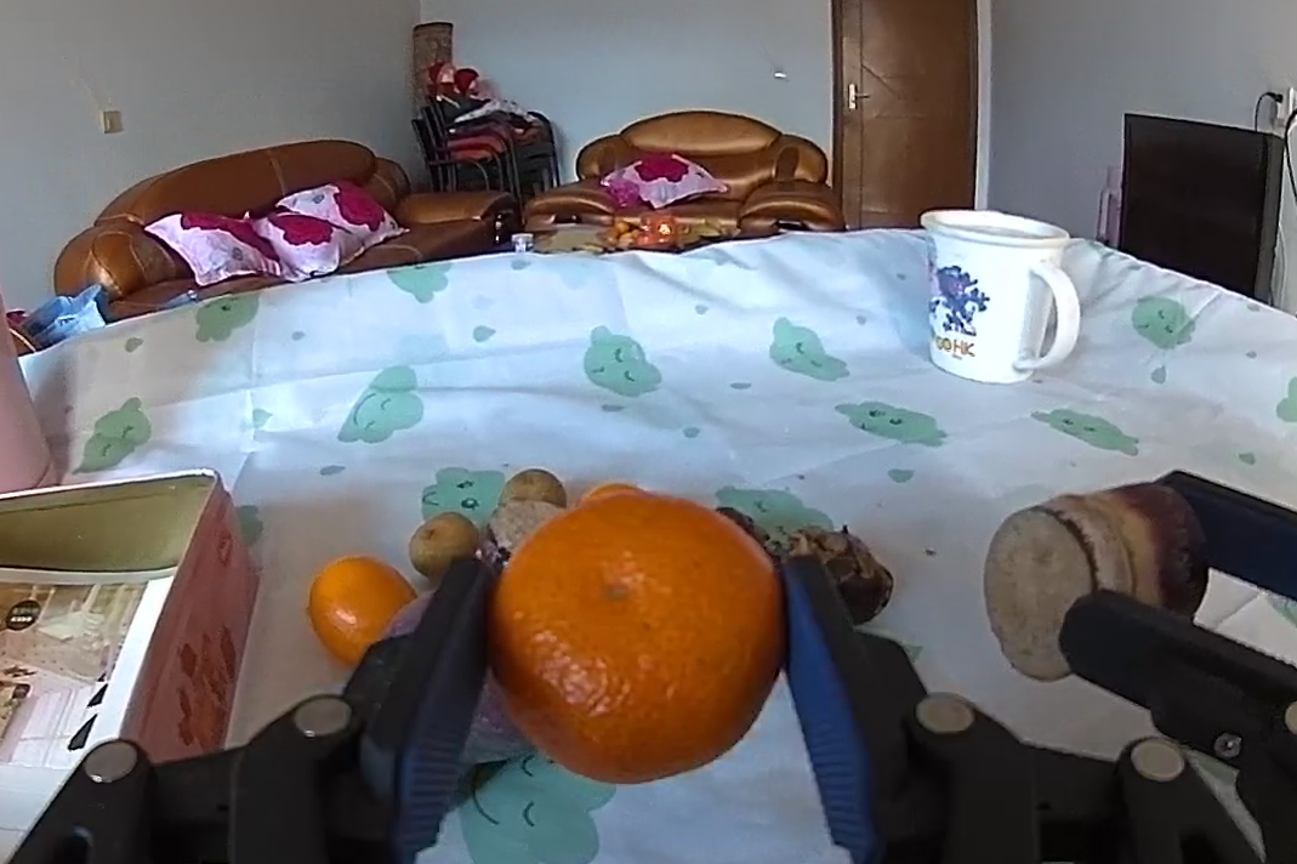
What would you say the width of the orange located at column 638, row 615 is?
a. 73 mm
b. 26 mm
c. 43 mm

c.

Please report the distance between the lens and the orange located at column 638, row 615.
a. 98 mm
b. 66 mm
c. 30 mm
d. 44 mm

a.

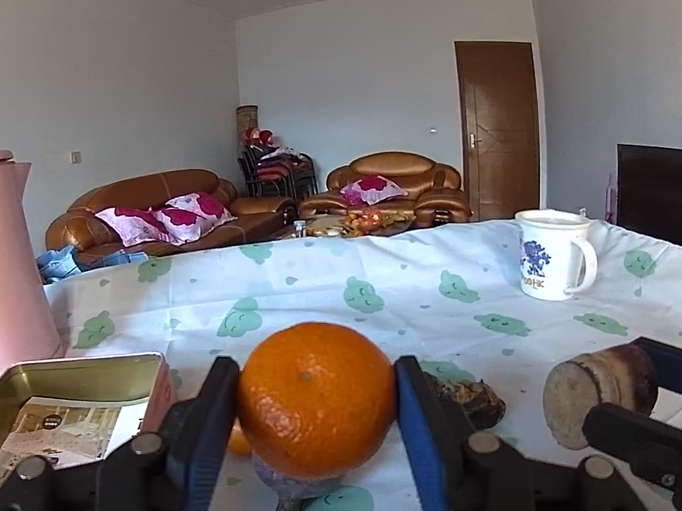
Please report the distance between the lens and the orange located at column 317, row 389.
a. 98 mm
b. 165 mm

a.

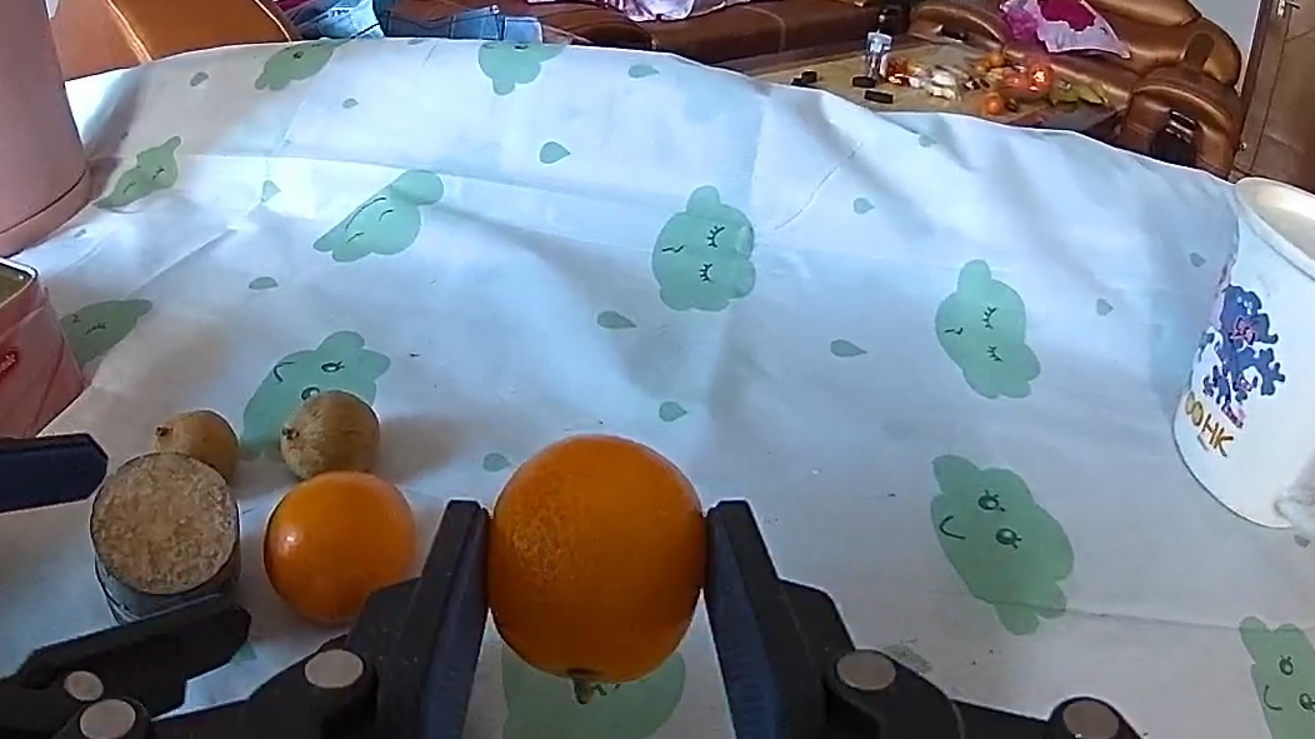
Please report the distance between the lens and the cloth located at column 523, row 245.
a. 734 mm
b. 313 mm
c. 480 mm

b.

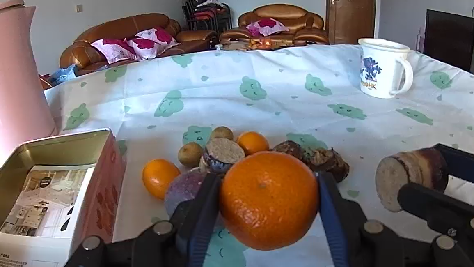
Please report the distance between the lens and the orange located at column 269, row 193.
a. 98 mm
b. 156 mm
c. 248 mm

a.

